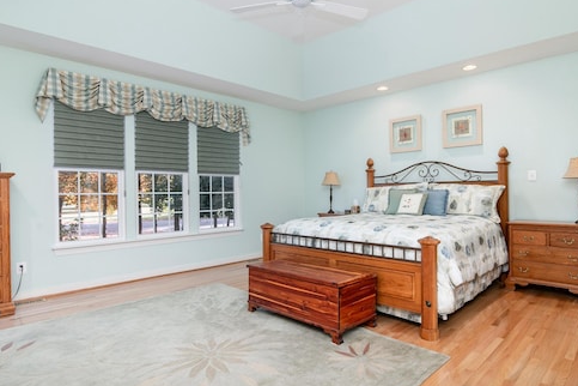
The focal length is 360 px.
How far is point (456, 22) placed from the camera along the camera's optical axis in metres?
3.95

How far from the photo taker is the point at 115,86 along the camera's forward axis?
14.8 feet

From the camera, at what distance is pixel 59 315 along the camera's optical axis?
3463 millimetres

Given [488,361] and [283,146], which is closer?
[488,361]

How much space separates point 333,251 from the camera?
3.35m

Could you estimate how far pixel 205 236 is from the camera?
5.42 metres

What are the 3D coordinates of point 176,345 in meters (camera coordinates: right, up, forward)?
(-0.80, -1.10, 2.68)

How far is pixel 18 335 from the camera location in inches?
118

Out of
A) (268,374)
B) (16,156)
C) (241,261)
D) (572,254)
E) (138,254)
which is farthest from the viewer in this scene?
(241,261)

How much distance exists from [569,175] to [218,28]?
14.3 feet

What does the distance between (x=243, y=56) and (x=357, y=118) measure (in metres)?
2.04

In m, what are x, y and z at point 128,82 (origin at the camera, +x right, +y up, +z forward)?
(-2.00, 1.40, 4.70)

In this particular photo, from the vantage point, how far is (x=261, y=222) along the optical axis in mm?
6144

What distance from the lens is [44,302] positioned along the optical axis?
3.91m

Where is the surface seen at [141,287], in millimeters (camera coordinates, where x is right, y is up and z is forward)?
(-1732, -1116, 4423)

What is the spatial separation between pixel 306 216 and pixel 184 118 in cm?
279

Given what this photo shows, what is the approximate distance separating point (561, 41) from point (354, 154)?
121 inches

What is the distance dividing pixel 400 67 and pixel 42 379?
4.59 meters

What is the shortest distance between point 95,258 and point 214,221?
1.67 meters

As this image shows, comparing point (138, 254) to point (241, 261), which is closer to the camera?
point (138, 254)

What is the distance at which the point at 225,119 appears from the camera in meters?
5.55

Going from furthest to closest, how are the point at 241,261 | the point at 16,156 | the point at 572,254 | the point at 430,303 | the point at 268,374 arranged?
the point at 241,261
the point at 16,156
the point at 572,254
the point at 430,303
the point at 268,374

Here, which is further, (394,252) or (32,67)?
(32,67)
